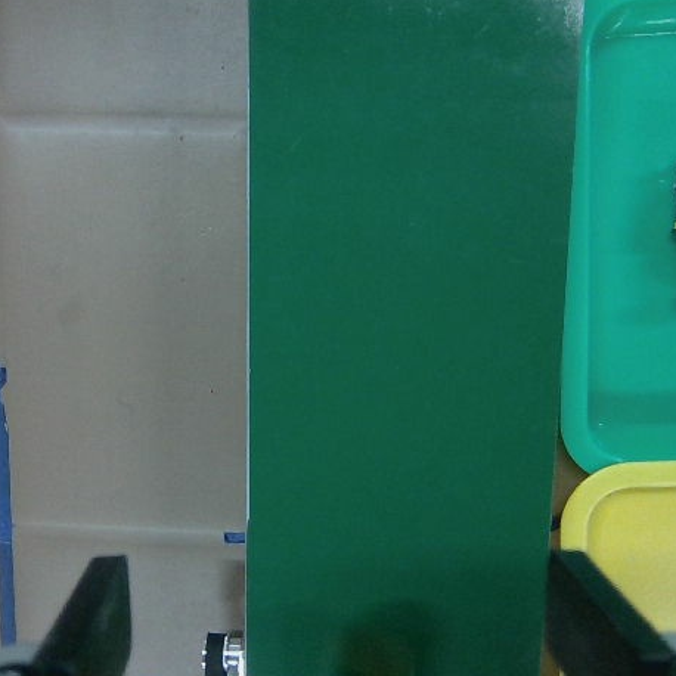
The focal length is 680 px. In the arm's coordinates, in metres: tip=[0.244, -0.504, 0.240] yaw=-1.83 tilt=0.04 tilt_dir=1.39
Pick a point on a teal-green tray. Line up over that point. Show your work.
Teal-green tray: pixel (656, 350)
Where the gripper would land: (324, 410)
Offset right in the picture ≈ 0.189 m
Offset up in the picture ≈ 0.017 m
Picture right, in the arm's axes = (cos(yaw), sin(yaw)) = (cos(-1.83), sin(-1.83)) = (-0.256, -0.967)
Picture up, in the arm's axes = (-sin(yaw), cos(yaw)) = (0.967, -0.256)
Move = offset right · picture right + offset up · picture up = 0.189 · (-0.256, -0.967) + 0.017 · (0.967, -0.256) = (-0.032, -0.187) m
New position = tip + move = (0.244, -0.504) + (-0.032, -0.187) = (0.212, -0.691) m
Length of the move = √((-0.032)² + (-0.187)²) = 0.190 m
Lined up already (within 0.02 m)? 0.190 ≥ 0.02, so no
